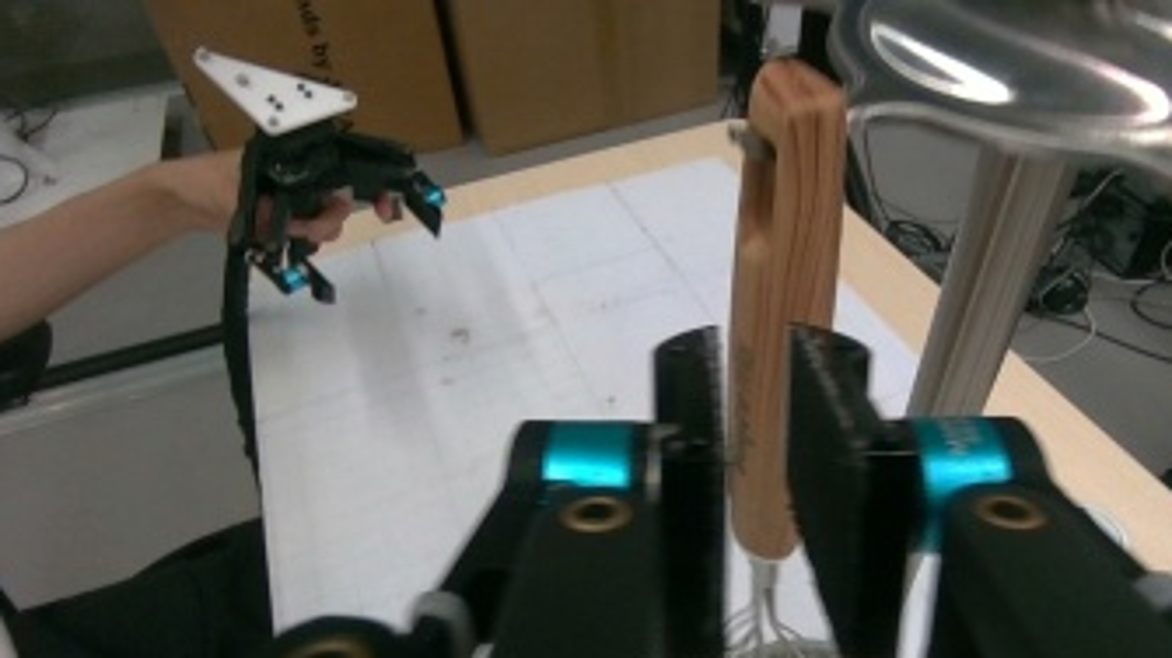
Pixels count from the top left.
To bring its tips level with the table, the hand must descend 364 mm.
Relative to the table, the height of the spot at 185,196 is 148 mm.
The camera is 448 mm above the table.
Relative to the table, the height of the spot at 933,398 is 306 mm.
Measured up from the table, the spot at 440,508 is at 0 mm.
